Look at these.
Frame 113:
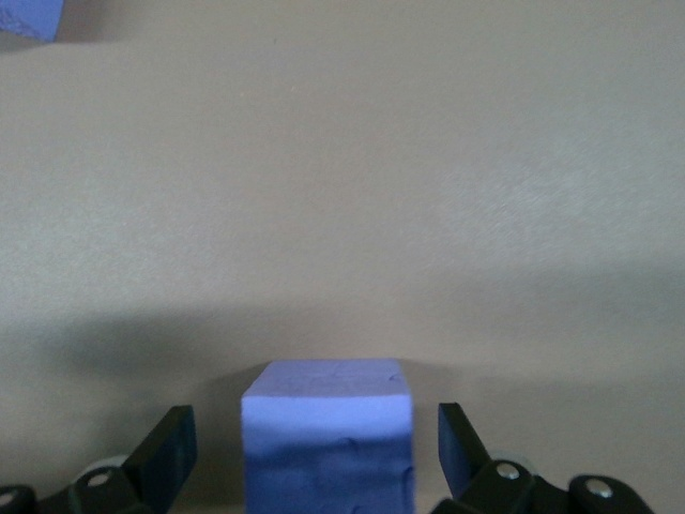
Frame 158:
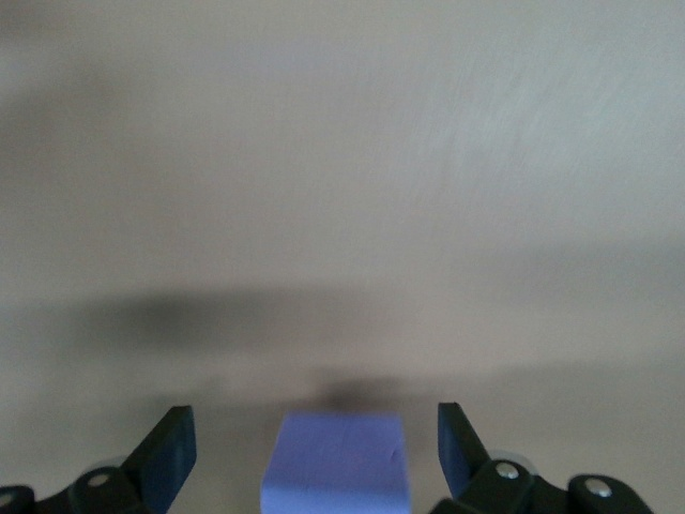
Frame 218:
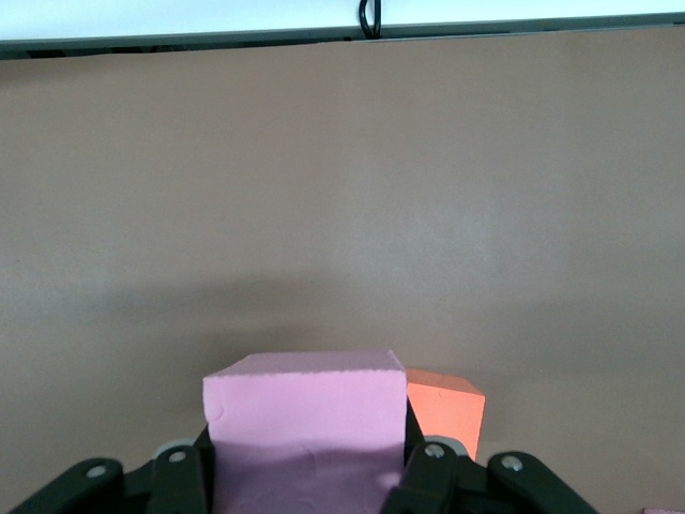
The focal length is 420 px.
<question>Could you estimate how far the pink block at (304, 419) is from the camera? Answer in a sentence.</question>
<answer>The distance from the camera to the pink block at (304, 419) is 0.127 m.</answer>
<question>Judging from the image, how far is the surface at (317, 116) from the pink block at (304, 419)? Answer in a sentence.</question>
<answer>Taking depth into account, the surface at (317, 116) and the pink block at (304, 419) are 0.318 m apart.</answer>
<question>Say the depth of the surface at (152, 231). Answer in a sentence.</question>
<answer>Judging by eye, the surface at (152, 231) is 0.381 m from the camera.</answer>
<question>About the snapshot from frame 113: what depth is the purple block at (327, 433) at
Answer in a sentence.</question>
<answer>From where the picture was taken, the purple block at (327, 433) is about 0.140 m away.</answer>
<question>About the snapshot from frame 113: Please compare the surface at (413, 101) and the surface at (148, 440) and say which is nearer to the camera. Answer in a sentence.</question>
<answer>Of the surface at (413, 101) and the surface at (148, 440), the camera is closer to the surface at (148, 440).</answer>
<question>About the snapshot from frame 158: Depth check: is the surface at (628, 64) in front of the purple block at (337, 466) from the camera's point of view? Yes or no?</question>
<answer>no</answer>
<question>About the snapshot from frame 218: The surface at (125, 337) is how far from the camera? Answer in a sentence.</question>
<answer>Looking through the camera, the surface at (125, 337) is about 0.377 m away.</answer>
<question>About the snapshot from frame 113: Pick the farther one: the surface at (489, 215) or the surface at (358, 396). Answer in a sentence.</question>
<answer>Of the surface at (489, 215) and the surface at (358, 396), the more distant from the viewpoint is the surface at (489, 215).</answer>
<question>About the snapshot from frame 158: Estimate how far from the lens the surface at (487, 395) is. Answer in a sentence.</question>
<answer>The distance between the lens and the surface at (487, 395) is 0.208 m.</answer>
